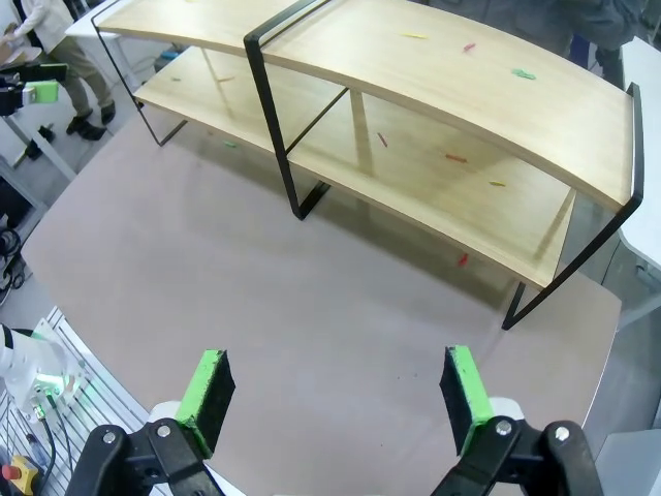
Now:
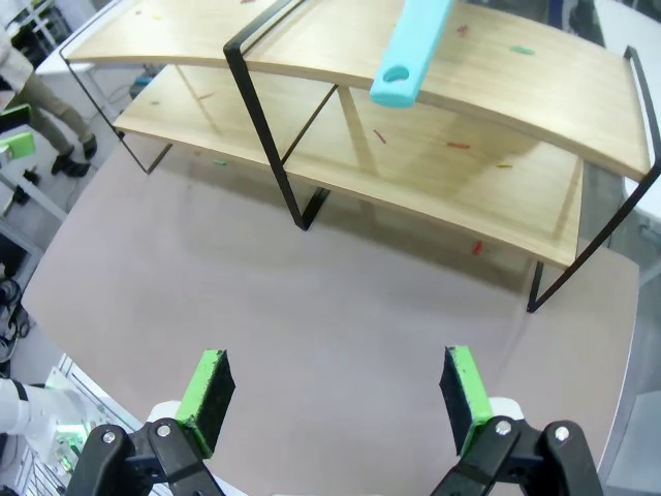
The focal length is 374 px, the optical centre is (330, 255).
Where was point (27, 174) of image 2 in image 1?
[42, 130]
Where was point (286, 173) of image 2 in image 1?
[289, 162]
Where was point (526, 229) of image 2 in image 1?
[508, 247]
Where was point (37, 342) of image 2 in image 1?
[30, 295]
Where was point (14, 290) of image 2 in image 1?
[14, 242]
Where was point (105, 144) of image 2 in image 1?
[123, 111]
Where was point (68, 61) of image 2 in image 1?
[98, 29]
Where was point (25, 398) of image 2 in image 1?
[10, 346]
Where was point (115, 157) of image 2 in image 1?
[131, 126]
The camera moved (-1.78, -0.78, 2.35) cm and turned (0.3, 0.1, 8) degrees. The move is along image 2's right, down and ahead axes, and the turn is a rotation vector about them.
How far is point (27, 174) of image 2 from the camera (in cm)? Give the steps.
Match in image 1: (42, 130)
Lens distortion: too large to triangulate
Estimated depth ≈ 231.4 cm
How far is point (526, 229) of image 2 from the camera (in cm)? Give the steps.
Match in image 1: (508, 247)
Lens distortion: too large to triangulate
Estimated depth ≈ 40.4 cm
